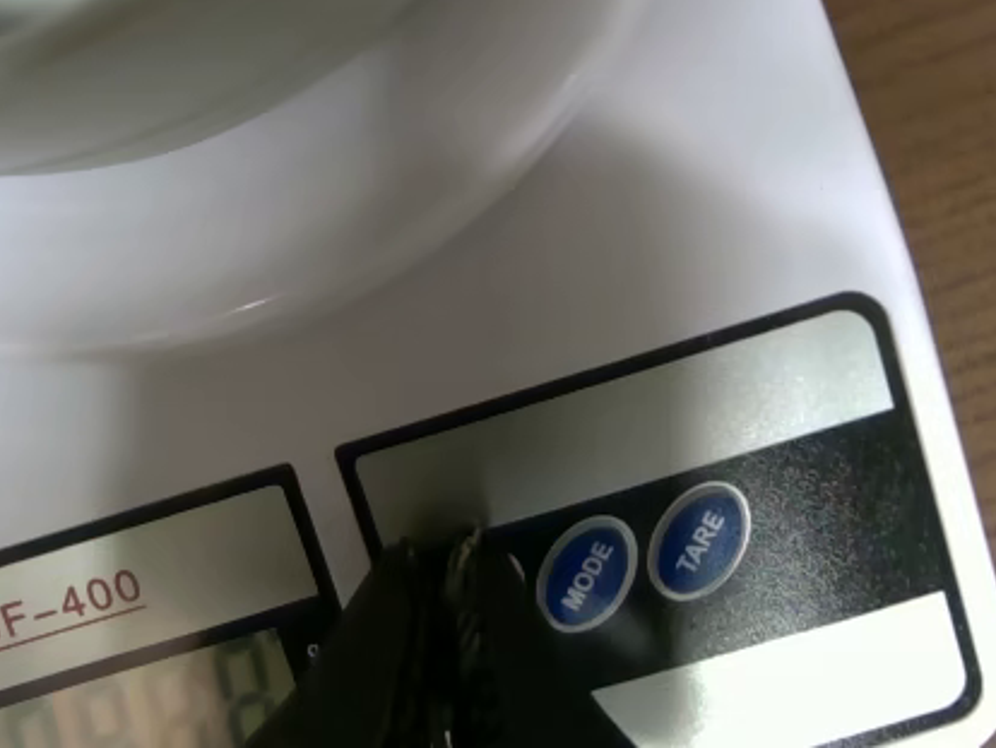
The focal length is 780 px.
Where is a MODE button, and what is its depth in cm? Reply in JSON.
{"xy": [588, 573], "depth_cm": 9.6}
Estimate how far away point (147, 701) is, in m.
0.10
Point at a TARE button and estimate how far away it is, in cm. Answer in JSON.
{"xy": [701, 539], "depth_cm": 9.5}
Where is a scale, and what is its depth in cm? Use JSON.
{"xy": [823, 244], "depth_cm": 9.3}
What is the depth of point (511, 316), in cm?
9.5
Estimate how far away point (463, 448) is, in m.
0.10
